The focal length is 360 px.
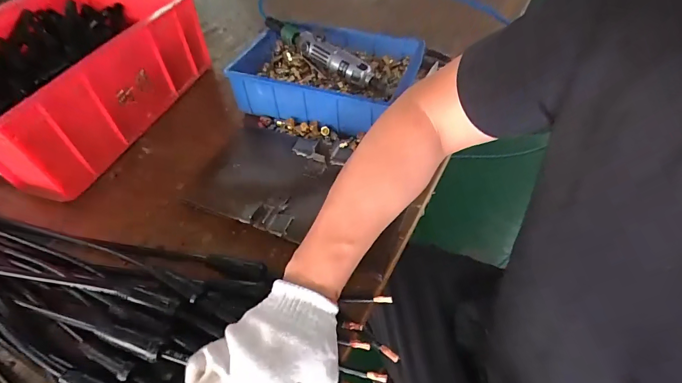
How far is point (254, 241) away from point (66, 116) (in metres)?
0.304

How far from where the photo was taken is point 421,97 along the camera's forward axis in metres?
0.375

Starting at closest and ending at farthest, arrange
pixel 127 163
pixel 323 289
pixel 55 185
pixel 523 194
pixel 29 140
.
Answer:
pixel 323 289 → pixel 29 140 → pixel 55 185 → pixel 127 163 → pixel 523 194

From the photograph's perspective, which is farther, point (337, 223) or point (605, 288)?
point (337, 223)

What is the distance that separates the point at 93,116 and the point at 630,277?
0.634 metres

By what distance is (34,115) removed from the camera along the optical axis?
1.447 feet

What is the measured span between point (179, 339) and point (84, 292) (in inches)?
5.11

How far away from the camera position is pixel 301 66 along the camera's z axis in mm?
640

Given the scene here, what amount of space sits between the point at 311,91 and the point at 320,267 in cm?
28.9

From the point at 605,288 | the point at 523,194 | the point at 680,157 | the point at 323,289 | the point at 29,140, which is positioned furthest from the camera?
the point at 523,194

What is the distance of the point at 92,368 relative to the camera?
32.7 cm

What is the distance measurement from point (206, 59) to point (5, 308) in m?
0.538

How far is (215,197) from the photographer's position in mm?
484

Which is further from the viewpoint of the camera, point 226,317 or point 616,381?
point 226,317

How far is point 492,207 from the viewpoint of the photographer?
49.91 inches

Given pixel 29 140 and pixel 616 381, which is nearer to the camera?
pixel 616 381

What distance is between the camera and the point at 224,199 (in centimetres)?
48.6

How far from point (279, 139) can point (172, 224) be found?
19.8 centimetres

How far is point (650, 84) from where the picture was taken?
0.226 m

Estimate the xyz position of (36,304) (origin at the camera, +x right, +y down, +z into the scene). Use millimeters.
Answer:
(-330, 123, 387)

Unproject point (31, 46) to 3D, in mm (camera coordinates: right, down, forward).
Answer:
(-529, -248, 610)

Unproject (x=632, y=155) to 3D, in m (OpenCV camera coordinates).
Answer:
(0.191, -0.023, 0.234)

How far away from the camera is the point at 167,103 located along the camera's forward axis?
25.25 inches
